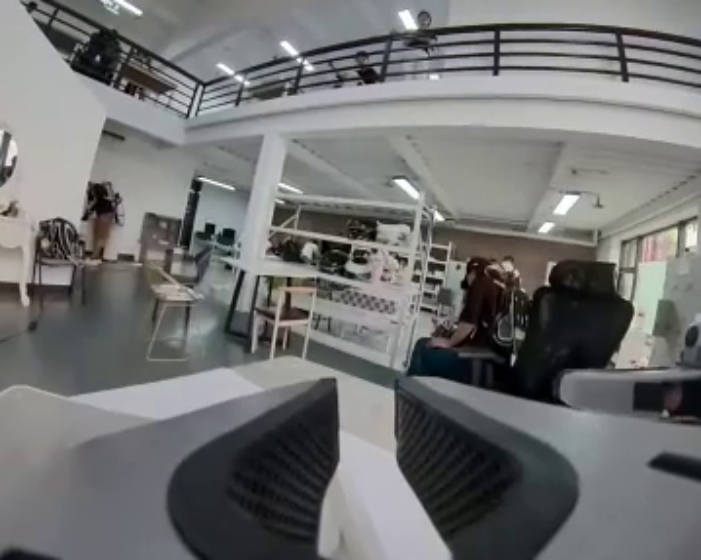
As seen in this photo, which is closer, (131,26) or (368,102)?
(368,102)

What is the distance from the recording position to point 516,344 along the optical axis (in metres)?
1.459

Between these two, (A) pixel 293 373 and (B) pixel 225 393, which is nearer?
(B) pixel 225 393

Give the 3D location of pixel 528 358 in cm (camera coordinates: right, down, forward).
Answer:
(84.1, 39.5, 127.1)

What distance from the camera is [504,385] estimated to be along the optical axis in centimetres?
140.2

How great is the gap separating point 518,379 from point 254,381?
4.085 feet

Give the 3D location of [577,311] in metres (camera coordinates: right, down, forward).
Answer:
(1.013, 0.169, 1.128)

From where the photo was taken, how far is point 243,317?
10.626 ft

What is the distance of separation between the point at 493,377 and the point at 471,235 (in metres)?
5.849

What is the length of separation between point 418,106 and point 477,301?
2.038m

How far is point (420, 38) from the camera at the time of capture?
2.680 meters

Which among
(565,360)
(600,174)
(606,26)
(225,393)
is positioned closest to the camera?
(225,393)

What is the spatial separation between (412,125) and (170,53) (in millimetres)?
6571

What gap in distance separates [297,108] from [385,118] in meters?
1.150

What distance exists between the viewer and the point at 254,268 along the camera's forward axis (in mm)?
2601

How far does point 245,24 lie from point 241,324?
17.453 feet

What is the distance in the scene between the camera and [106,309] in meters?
2.571

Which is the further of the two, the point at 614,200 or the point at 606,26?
the point at 614,200

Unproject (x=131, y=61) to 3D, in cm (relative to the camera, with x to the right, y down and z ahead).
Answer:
(-361.5, -337.6, 333.6)

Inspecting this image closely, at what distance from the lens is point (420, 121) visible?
8.311 ft

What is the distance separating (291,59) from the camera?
352.4cm

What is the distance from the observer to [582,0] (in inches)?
71.56

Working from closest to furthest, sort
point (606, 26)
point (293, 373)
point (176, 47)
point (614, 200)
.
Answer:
point (293, 373)
point (606, 26)
point (614, 200)
point (176, 47)
